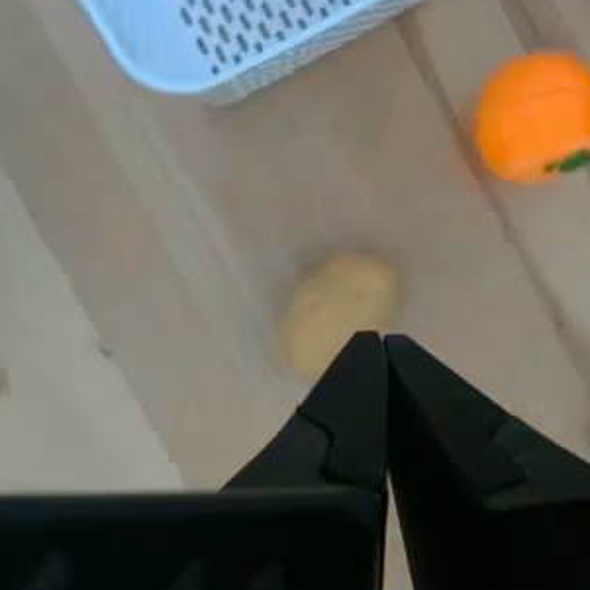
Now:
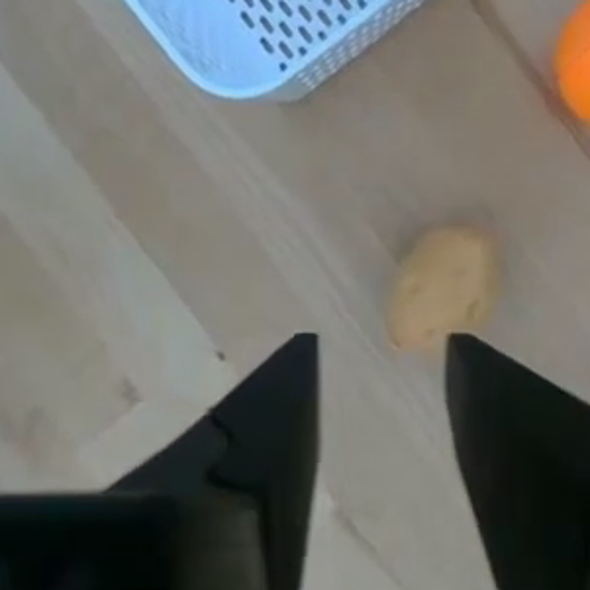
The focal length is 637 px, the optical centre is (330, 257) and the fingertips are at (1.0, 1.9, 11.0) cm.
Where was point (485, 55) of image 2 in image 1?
[412, 97]
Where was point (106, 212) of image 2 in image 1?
[9, 195]
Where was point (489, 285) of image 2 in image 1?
[385, 313]
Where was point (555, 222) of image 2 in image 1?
[454, 264]
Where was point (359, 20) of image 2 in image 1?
[298, 40]
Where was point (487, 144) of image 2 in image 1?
[401, 180]
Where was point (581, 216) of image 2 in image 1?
[478, 262]
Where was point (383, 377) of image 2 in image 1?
[268, 391]
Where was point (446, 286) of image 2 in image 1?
[344, 309]
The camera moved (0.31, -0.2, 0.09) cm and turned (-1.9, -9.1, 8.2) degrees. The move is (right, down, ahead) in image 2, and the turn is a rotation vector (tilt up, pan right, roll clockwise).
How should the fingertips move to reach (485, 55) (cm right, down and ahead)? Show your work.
Same point in image 1: (412, 97)
Lens distortion: small
With the camera's turn undone = (412, 97) rotated by (1.9, 9.1, -8.2) degrees = (492, 51)
Shift in x = 492 − 485 = 7 px, too small to triangulate
Estimated depth ≈ 27.9 cm
Right of the camera = (x − centre x) × depth ÷ focal length = (485 − 330) × 27.9 ÷ 637 = 6.8 cm
Down from the camera = (y − centre y) × depth ÷ focal length = (55 − 257) × 27.9 ÷ 637 = -8.8 cm
Offset = (right, down, depth) − fingertips = (6.8, -8.8, 27.9) − (1.0, 1.9, 11.0) = (5.8, -10.7, 16.9) cm
Would closing now pinch that exact spot? no
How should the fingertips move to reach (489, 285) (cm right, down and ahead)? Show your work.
Same point in image 1: (385, 313)
Lens distortion: small
With the camera's turn undone = (385, 313) rotated by (1.9, 9.1, -8.2) degrees = (495, 277)
Shift in y = 277 − 285 = -8 px, too small to triangulate
Estimated depth ≈ 27.0 cm
Right of the camera = (x − centre x) × depth ÷ focal length = (489 − 330) × 27.0 ÷ 637 = 6.7 cm
Down from the camera = (y − centre y) × depth ÷ focal length = (285 − 257) × 27.0 ÷ 637 = 1.2 cm
Offset = (right, down, depth) − fingertips = (6.7, 1.2, 27.0) − (1.0, 1.9, 11.0) = (5.7, -0.7, 16.0) cm
Would closing now pinch that exact spot? no
